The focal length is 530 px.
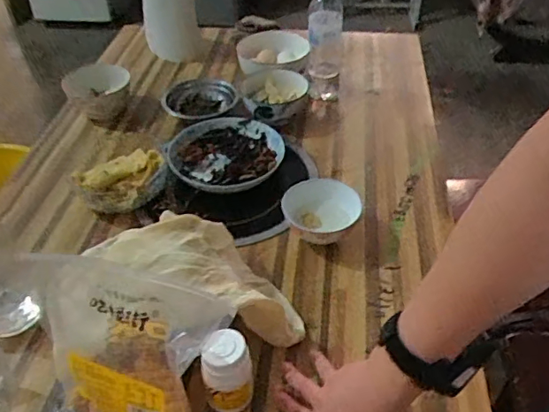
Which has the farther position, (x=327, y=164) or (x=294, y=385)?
(x=327, y=164)

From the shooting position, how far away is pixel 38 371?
2.087ft

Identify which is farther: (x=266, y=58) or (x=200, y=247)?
(x=266, y=58)

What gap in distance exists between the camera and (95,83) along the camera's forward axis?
3.465 ft

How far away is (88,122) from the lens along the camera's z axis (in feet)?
3.508

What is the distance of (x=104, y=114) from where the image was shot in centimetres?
107.3

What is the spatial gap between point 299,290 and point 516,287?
37.0 cm

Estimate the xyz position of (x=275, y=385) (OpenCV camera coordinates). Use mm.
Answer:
(1, 210, 620)

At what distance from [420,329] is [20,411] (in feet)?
1.514

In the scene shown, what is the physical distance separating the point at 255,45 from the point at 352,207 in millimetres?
533

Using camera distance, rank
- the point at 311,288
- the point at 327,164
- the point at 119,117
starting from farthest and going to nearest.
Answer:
the point at 119,117
the point at 327,164
the point at 311,288

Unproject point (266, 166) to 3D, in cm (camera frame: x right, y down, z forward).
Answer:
(-1.3, -6.6, 88.8)

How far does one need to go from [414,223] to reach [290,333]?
29.1cm

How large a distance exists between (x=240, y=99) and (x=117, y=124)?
274mm

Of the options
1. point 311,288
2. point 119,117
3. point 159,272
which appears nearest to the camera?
point 159,272

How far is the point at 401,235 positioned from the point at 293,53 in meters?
0.517

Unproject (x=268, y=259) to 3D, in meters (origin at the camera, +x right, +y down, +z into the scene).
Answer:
(-0.009, 0.077, 0.763)

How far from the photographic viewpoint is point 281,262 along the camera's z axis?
2.488ft

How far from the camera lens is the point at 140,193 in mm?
817

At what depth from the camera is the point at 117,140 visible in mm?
942

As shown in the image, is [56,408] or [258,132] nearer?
[56,408]

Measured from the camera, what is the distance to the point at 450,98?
2734 mm

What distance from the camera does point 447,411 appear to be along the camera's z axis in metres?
0.583
